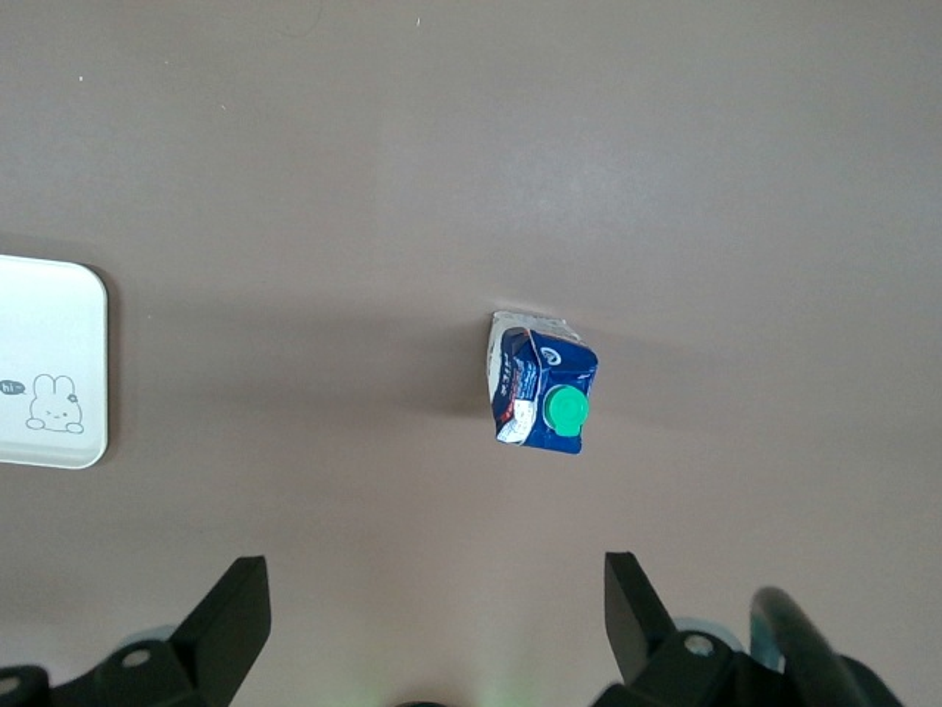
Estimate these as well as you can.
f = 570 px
How much is the width of the green cap? [millimeters] A rough figure will do. Use a full sentence. In reality, the green cap is 34mm wide.
Give the depth of the green cap relative to the camera. [millimeters] A rough figure will do. Use a full sentence. The camera is separated from the green cap by 412mm.
